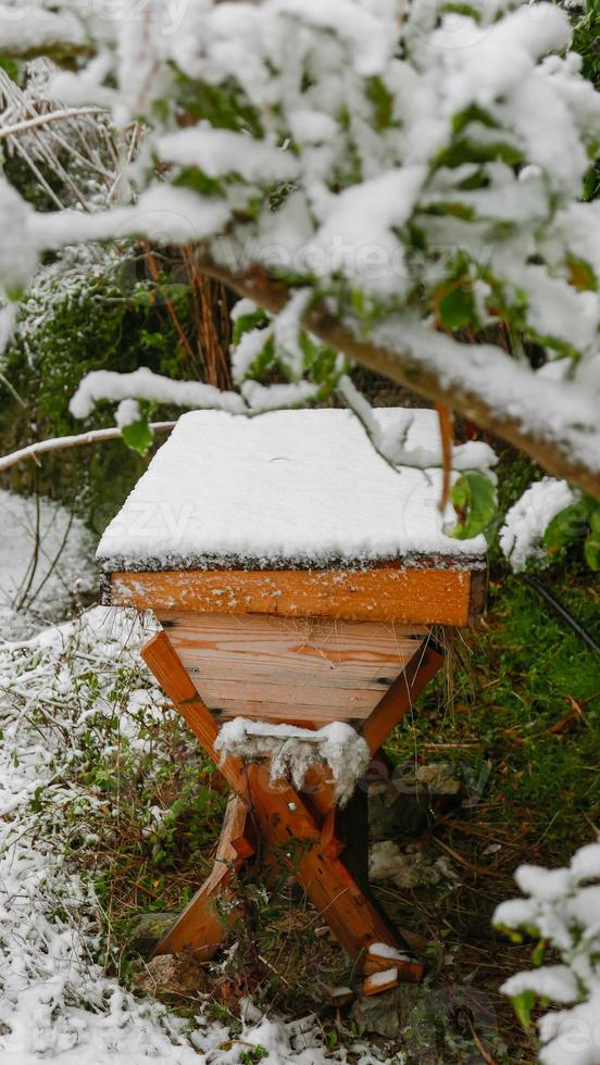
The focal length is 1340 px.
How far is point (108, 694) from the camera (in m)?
3.420
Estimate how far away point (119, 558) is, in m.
2.280
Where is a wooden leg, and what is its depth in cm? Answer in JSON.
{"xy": [282, 818], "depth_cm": 260.5}
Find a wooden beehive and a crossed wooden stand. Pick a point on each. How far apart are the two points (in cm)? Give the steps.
Wooden beehive: pixel (290, 627), depth ≈ 237.3 cm
Crossed wooden stand: pixel (315, 696), depth ≈ 243.4 cm
Offset in the image plane ≈ 13.7 cm
Depth offset = 243.4 - 237.3 = 6.1 cm
Total distance = √(offset in the image plane² + depth offset²) = √(13.7² + 6.1²) = 15.0 cm
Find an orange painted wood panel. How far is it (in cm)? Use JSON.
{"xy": [307, 594], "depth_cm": 227.9}
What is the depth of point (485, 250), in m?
1.481
